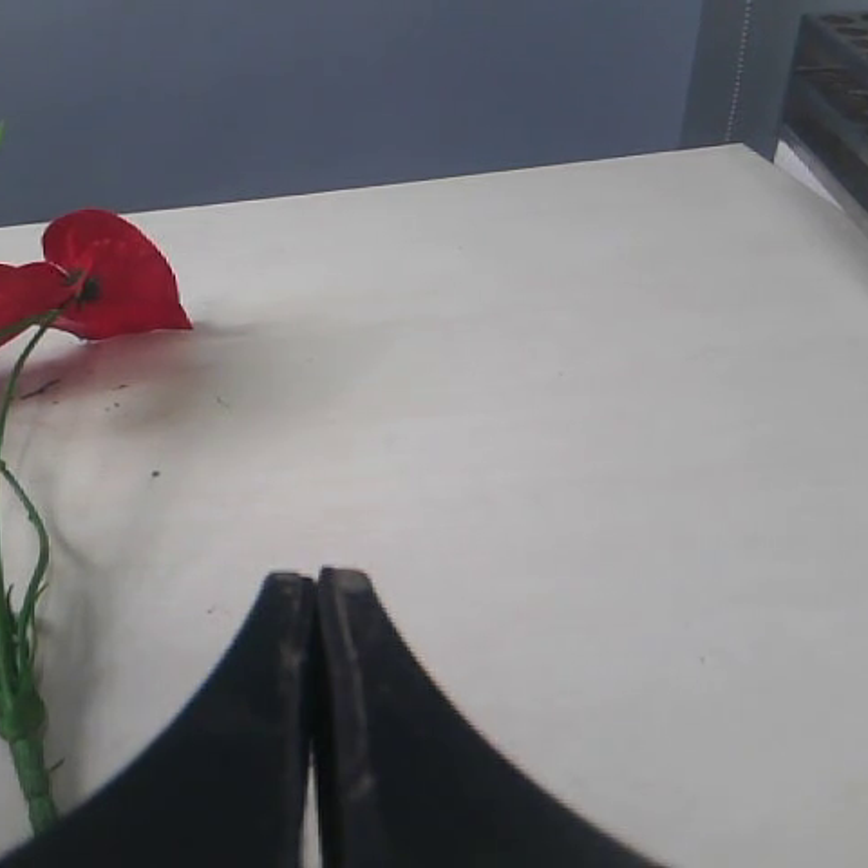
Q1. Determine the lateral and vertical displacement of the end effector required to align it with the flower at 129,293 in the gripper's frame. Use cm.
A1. left: 10.8 cm, down: 5.4 cm

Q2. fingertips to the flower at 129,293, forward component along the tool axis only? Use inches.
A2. 16.3 in

